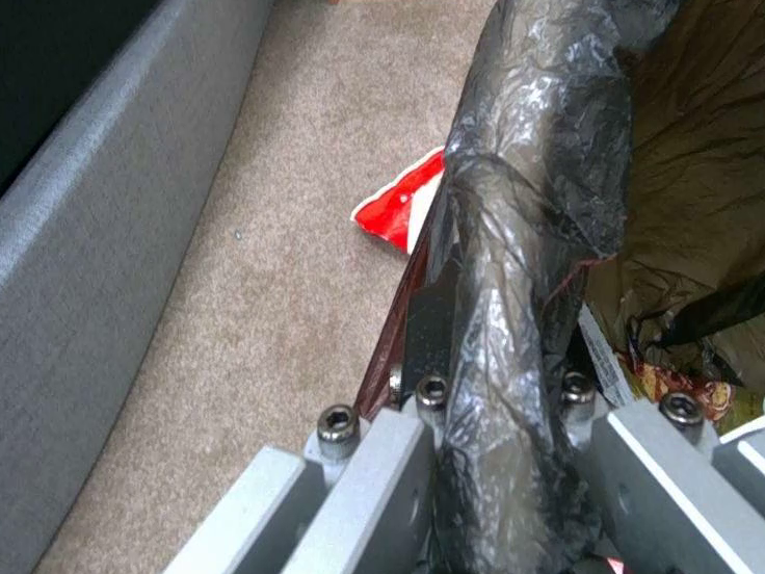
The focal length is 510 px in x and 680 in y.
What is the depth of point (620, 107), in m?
0.140
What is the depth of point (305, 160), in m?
0.715
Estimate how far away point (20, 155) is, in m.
0.450
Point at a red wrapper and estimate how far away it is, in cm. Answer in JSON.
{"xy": [398, 203], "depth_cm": 64.3}
